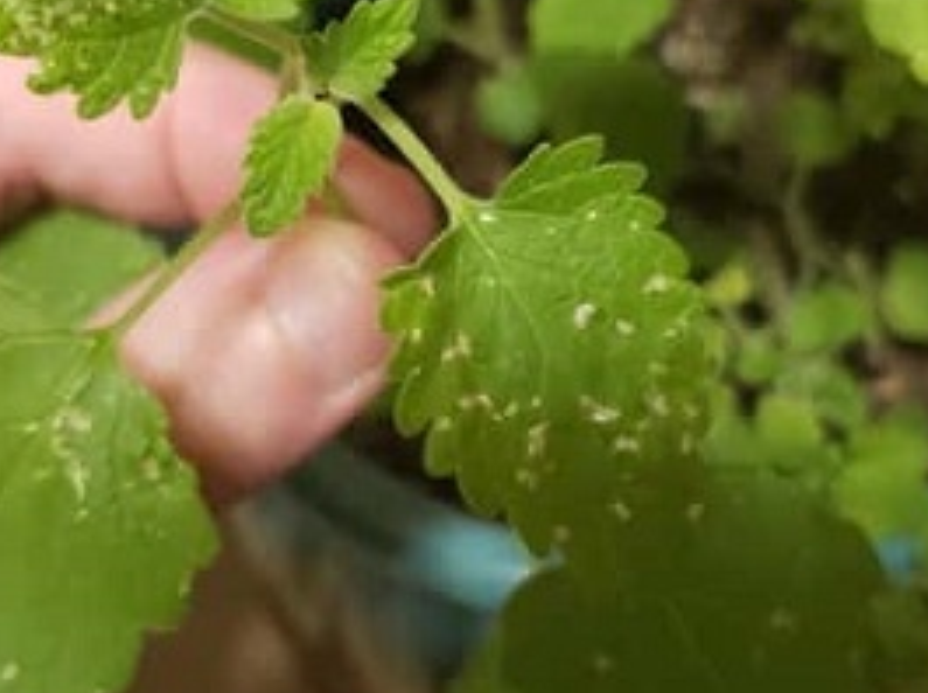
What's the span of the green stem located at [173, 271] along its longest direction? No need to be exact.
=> 2 centimetres
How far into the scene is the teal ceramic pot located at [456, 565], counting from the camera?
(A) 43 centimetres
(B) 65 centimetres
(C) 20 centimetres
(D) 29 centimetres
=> A
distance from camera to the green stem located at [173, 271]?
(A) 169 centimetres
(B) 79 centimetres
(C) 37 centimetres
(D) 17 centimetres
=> C
